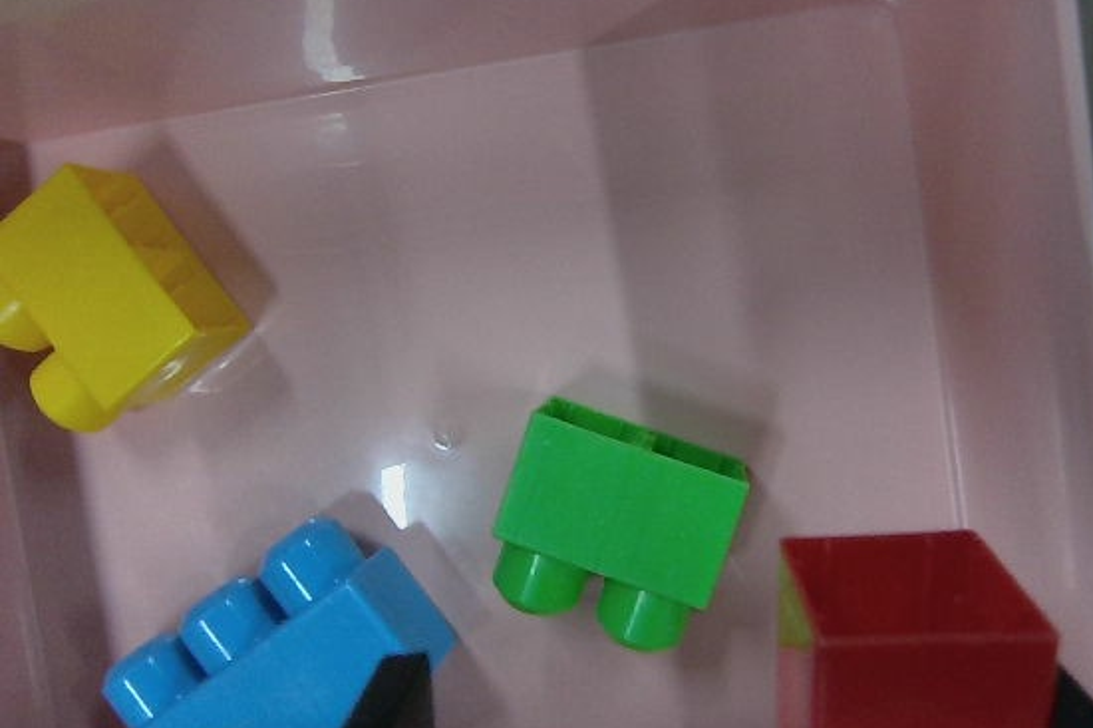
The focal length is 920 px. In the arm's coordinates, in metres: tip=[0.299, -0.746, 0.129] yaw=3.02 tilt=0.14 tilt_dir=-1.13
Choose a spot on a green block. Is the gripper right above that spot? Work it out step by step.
Green block: at (619, 516)
Where the gripper would land: (711, 548)
Error right in the picture ≈ -0.025 m
Error up in the picture ≈ 0.009 m
Picture right, in the arm's axes = (cos(yaw), sin(yaw)) = (cos(3.02), sin(3.02)) = (-0.993, 0.121)
Picture up, in the arm's axes = (-sin(yaw), cos(yaw)) = (-0.121, -0.993)
Move = error right × picture right + error up × picture up = -0.025 × (-0.993, 0.121) + 0.009 × (-0.121, -0.993) = (0.024, -0.012) m
New position = tip + move = (0.299, -0.746) + (0.024, -0.012) = (0.323, -0.758) m
Distance to move = √(0.024² + (-0.012)²) = 0.027 m
Lined up (within 0.02 m)? 0.027 ≥ 0.02, so no
